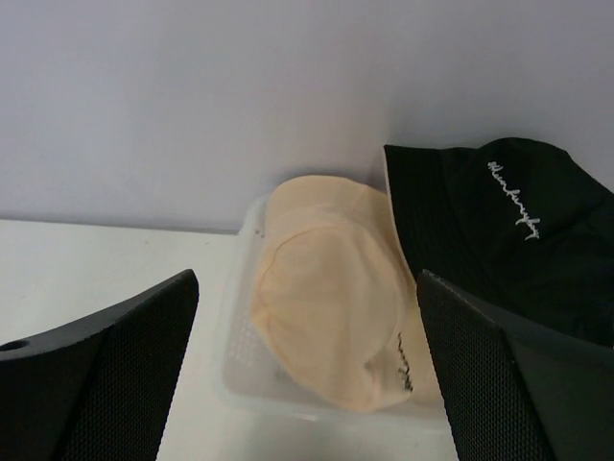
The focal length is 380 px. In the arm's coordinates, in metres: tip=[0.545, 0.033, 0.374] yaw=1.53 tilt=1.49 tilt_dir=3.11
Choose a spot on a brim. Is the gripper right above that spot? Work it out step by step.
Brim: pixel (434, 244)
Spot straight below the gripper: (346, 391)
Gap right in the picture ≈ 0.083 m
Gap up in the picture ≈ 0.095 m
Picture right, in the arm's axes = (cos(yaw), sin(yaw)) = (cos(1.53), sin(1.53)) = (0.041, 0.999)
Picture up, in the arm's axes = (-sin(yaw), cos(yaw)) = (-0.999, 0.041)
Move = gap right * picture right + gap up * picture up = 0.083 * (0.041, 0.999) + 0.095 * (-0.999, 0.041) = (-0.092, 0.087) m
New position = tip + move = (0.545, 0.033) + (-0.092, 0.087) = (0.453, 0.120) m
Distance to move = sqrt((-0.092)^2 + 0.087^2) = 0.127 m
Lined up (within 0.02 m)? 0.127 >= 0.02, so no
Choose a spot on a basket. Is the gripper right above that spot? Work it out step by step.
Basket: pixel (252, 381)
Spot straight below the gripper: (346, 391)
Gap right in the picture ≈ -0.107 m
Gap up in the picture ≈ 0.027 m
Picture right, in the arm's axes = (cos(yaw), sin(yaw)) = (cos(1.53), sin(1.53)) = (0.041, 0.999)
Picture up, in the arm's axes = (-sin(yaw), cos(yaw)) = (-0.999, 0.041)
Move = gap right * picture right + gap up * picture up = -0.107 * (0.041, 0.999) + 0.027 * (-0.999, 0.041) = (-0.031, -0.106) m
New position = tip + move = (0.545, 0.033) + (-0.031, -0.106) = (0.514, -0.073) m
Distance to move = sqrt((-0.031)^2 + (-0.106)^2) = 0.110 m
Lined up (within 0.02 m)? 0.110 >= 0.02, so no
